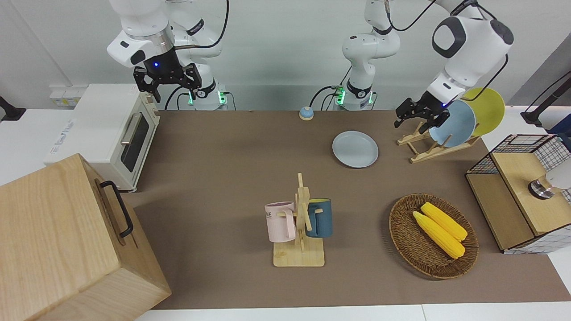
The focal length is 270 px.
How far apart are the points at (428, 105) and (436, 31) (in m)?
0.193
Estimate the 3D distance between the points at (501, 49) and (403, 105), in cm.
25.5
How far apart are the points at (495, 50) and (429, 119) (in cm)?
24.9
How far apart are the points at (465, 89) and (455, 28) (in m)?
0.152
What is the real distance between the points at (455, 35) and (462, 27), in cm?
2.4
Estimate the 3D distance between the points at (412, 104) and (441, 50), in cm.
15.1
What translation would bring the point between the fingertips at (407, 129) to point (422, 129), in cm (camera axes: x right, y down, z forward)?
4.6, 0.0, -0.3
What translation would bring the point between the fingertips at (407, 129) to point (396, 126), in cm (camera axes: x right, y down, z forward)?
-4.5, -0.6, -2.3
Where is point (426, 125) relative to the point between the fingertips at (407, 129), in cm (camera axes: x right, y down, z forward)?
5.0, -1.1, -1.8
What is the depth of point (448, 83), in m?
0.699
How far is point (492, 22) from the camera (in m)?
0.614
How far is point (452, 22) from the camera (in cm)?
68.0
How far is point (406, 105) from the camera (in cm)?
80.0
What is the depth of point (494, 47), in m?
0.615
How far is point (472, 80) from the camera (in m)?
0.681
